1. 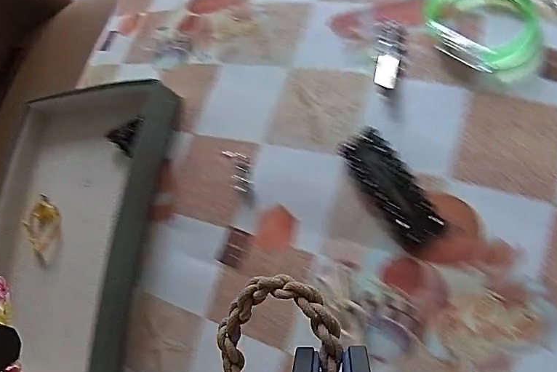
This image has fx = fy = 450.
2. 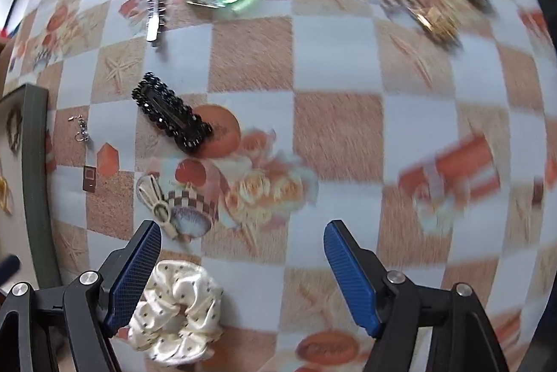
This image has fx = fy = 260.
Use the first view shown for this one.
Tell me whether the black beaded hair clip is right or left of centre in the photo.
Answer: right
